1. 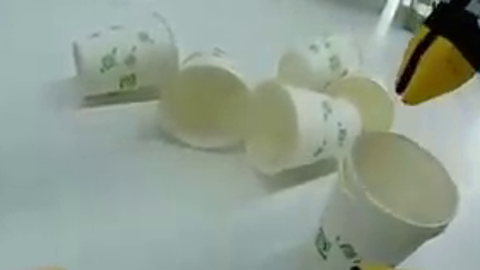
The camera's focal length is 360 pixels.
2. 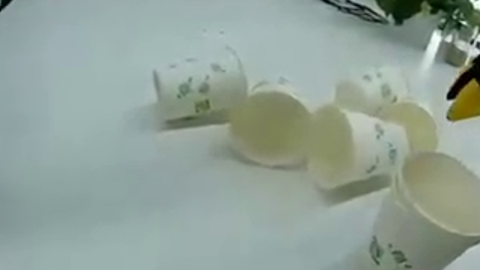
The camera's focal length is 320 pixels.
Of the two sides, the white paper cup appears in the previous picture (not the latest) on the left.
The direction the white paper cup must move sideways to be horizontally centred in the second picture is left.
